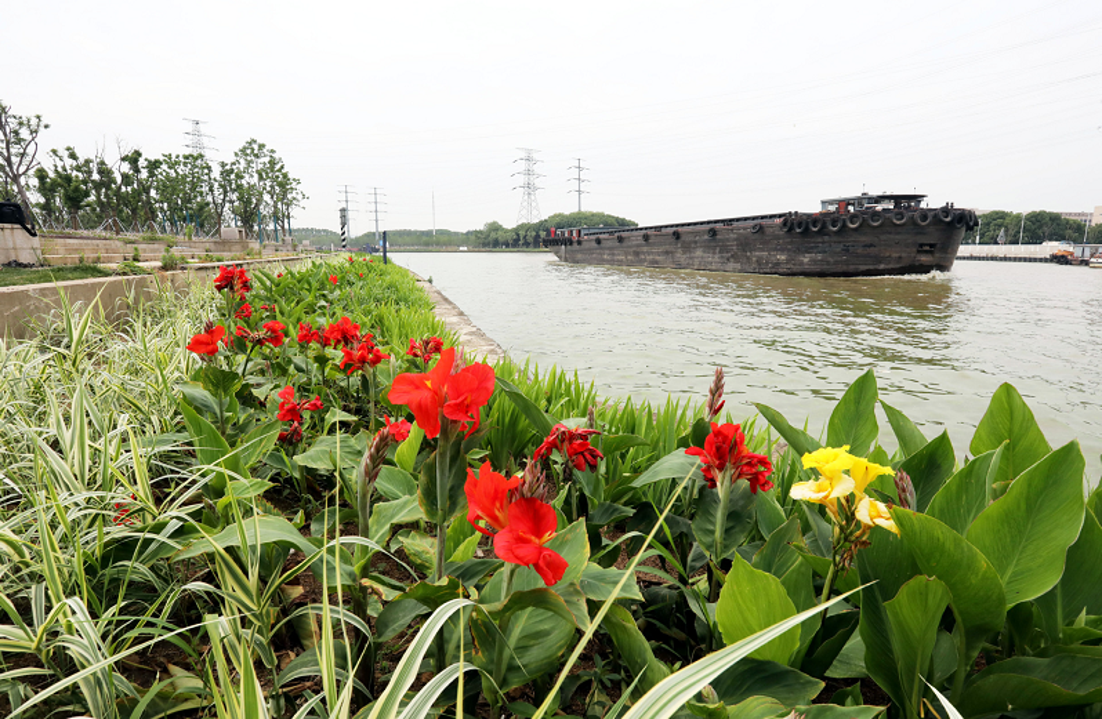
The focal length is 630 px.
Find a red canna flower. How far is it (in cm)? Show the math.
Pixel: (445, 394)
Edges: (390, 399), (492, 389)
Size in pixels = sqrt((492 - 390)**2 + (399 - 389)**2) = 102 px
True size ~ 15.3 cm
Depth = focal length * true size / size in pixels = 630 * 15.3 / 102 = 94.5 cm
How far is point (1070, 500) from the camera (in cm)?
93.7
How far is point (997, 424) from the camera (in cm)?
116.1
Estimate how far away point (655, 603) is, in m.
1.147
